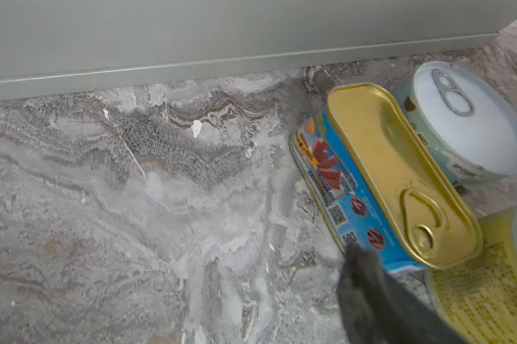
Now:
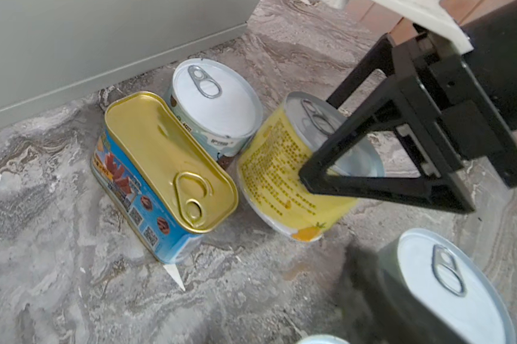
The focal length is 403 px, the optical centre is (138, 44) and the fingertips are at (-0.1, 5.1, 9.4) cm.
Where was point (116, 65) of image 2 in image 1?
[328, 46]
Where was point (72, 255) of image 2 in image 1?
[262, 228]
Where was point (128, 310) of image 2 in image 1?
[315, 308]
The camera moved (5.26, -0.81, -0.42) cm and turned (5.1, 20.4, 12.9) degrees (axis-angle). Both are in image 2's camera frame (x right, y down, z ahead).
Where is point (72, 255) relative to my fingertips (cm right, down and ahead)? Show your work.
Same point in image 1: (262, 228)
Lens distortion: small
With the camera's turn undone = (262, 228) rotated by (-5.1, -20.4, -12.9) degrees = (159, 244)
Disparity in x = 159 - 72 = 87 px
Pixels from centre = 159 - 138 = 21 px
Depth = (focal length * move right - pixels from centre * move ahead) / disparity = (403 * 5.26 - 21 * (-0.42)) / 87 = (2119.78 - (-8.82)) / 87 = 2128.6 / 87 = 24.5 cm
Right of the camera ≈ -4.0 cm
Down from the camera ≈ 12.0 cm
From the fingertips = (right, down, depth) - fingertips = (-4.0, 12.0, 24.5) - (-0.1, 5.1, 9.4) = (-3.9, 6.9, 15.1) cm
Between the fingers? no
